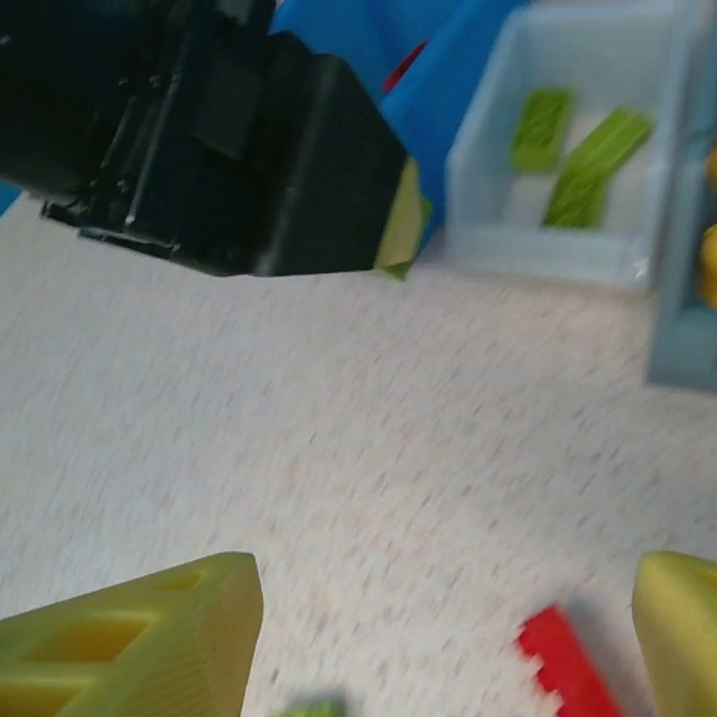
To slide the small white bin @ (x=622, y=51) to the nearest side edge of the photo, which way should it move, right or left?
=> Right.
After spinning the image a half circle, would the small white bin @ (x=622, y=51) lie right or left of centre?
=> Left.
